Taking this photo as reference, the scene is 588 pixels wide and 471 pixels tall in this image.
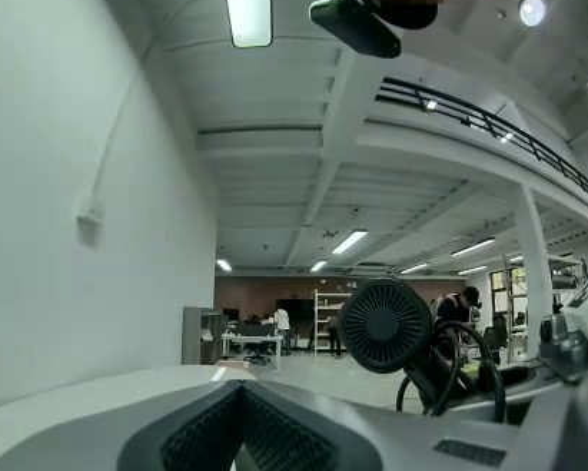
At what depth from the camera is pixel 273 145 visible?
185.9 cm

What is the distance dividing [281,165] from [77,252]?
215.6 centimetres

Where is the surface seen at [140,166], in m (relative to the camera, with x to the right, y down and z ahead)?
(-0.695, -0.358, 0.859)

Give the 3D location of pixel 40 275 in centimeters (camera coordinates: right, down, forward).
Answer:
(-63.2, 7.1, 31.0)

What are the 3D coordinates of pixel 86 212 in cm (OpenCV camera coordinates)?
(-61.8, -10.1, 47.9)

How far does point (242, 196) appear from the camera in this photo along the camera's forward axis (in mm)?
2936

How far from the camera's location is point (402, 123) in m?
1.911

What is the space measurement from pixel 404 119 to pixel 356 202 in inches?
60.93

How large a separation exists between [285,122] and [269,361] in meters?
4.978

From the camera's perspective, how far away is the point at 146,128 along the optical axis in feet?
2.952

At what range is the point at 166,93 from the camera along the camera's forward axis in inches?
43.30

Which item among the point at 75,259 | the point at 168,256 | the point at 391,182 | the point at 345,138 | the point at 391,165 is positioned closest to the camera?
the point at 75,259

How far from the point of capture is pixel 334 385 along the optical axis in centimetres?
323.3

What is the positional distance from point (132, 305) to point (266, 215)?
2917 mm

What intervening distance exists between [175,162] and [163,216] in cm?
41.8

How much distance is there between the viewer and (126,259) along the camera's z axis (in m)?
0.724

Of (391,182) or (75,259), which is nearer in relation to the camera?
(75,259)

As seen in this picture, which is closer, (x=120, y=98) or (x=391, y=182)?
(x=120, y=98)

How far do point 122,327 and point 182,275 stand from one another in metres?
0.736

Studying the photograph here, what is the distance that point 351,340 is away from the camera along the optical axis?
0.159m

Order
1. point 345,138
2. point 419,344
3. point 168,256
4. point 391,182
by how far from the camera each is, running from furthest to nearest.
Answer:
point 391,182, point 345,138, point 168,256, point 419,344

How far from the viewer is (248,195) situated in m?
2.911

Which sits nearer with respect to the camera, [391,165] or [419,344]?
[419,344]
